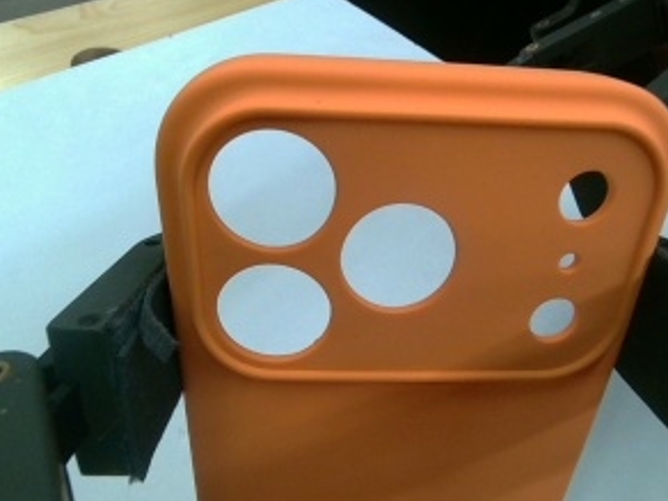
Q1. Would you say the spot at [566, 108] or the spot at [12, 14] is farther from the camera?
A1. spot at [12, 14]

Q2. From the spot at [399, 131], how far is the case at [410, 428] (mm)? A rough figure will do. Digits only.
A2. 47

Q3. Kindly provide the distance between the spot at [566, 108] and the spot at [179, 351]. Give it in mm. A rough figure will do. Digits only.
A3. 65

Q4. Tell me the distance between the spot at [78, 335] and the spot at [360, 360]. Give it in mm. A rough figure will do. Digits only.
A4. 38

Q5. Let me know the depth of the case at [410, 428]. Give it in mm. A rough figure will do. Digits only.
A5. 79

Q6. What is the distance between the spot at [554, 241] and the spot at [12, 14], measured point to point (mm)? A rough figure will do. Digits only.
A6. 1843

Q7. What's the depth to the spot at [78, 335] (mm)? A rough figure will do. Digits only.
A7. 64

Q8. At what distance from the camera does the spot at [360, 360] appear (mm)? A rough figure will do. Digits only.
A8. 73

